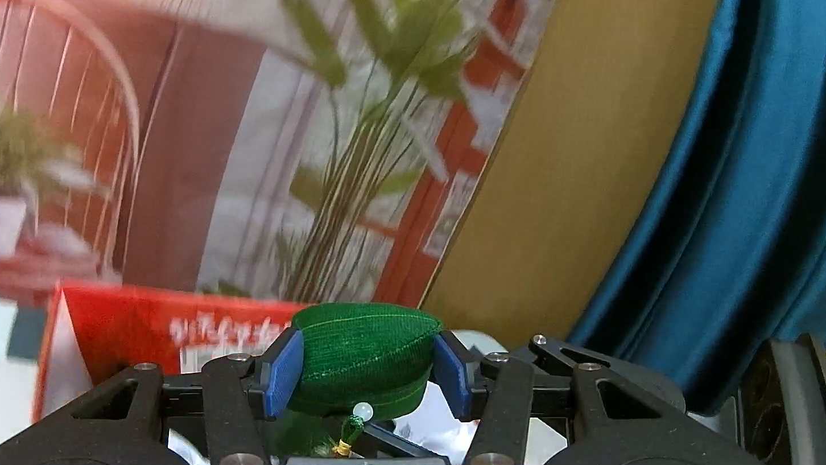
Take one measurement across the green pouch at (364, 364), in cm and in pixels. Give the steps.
True size ≈ 3.6 cm
Endpoints: (363, 401), (368, 303)
Size in pixels = sqrt((368 - 363)^2 + (401 - 303)^2) = 98 px
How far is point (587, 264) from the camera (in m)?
0.69
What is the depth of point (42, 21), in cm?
33.5
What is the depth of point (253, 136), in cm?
51.9
